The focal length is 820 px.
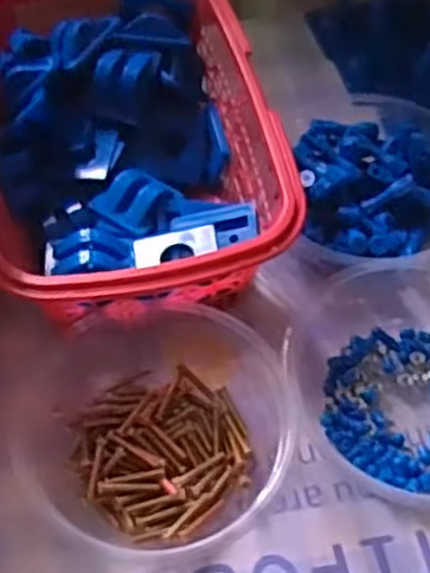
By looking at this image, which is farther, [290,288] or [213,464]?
[290,288]

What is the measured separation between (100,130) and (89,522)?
21.1cm

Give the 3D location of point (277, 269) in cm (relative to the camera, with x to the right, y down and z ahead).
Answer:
(3.3, -0.9, 43.1)

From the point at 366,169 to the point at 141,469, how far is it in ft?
0.656

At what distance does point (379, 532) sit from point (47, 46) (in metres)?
0.304

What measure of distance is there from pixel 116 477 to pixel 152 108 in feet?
0.690

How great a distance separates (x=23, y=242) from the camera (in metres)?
0.415

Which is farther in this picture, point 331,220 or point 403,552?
point 331,220

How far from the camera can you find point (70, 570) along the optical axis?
0.342 meters

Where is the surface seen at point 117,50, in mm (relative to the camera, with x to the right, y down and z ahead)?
(-54, -130, 445)

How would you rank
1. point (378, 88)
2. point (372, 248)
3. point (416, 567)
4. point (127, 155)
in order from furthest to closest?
point (378, 88), point (127, 155), point (372, 248), point (416, 567)

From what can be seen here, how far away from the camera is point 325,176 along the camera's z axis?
1.373 ft

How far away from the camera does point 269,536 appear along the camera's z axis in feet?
1.163

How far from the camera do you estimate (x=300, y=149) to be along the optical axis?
43.5 cm

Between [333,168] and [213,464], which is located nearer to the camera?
[213,464]

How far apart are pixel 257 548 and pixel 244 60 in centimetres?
23.7

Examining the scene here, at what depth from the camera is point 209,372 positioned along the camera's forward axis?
1.297 feet

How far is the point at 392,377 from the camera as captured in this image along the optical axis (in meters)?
0.390

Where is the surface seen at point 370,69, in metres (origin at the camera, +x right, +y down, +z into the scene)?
(0.095, -0.134, 0.503)

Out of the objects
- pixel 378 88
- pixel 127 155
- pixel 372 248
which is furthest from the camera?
pixel 378 88

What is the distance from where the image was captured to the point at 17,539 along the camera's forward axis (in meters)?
0.354

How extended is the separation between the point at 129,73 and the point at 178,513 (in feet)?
0.761

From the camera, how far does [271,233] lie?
35.8 cm
